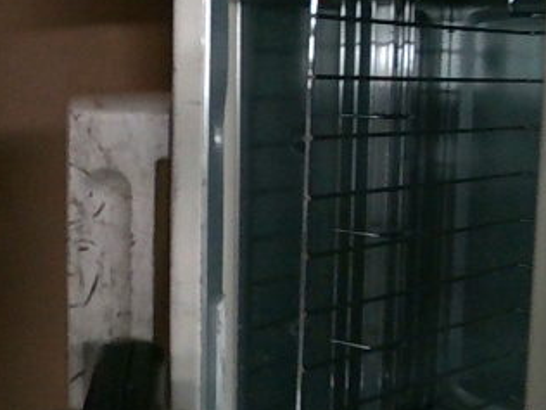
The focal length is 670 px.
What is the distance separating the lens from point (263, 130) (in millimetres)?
315

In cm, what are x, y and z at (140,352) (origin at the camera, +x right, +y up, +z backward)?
(-2.8, -3.1, -14.3)

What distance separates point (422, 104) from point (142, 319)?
0.273m

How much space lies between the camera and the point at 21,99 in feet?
0.917

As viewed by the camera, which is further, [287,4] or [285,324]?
[285,324]

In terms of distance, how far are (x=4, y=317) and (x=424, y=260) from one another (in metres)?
0.243

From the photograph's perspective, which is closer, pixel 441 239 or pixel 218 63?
pixel 218 63

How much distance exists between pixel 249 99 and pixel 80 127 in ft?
0.504

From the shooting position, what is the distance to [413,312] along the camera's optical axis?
1.356 feet

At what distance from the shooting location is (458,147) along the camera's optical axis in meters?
0.418

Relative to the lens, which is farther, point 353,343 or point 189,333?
point 353,343

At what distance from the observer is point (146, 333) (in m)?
0.157

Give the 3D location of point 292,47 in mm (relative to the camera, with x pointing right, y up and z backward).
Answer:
(9, 75, -317)

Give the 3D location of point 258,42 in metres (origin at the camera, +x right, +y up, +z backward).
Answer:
(-0.007, 0.073, -0.298)

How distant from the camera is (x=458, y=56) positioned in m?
0.400

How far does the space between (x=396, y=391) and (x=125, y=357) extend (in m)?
0.300

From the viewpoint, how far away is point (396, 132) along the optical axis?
376mm

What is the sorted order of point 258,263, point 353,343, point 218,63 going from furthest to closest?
point 353,343 → point 258,263 → point 218,63

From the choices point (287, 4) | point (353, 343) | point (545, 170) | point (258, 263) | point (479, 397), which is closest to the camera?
point (545, 170)

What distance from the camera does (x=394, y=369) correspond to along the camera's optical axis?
40.8 centimetres

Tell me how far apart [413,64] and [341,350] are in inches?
6.37

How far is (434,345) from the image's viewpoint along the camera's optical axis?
430 millimetres
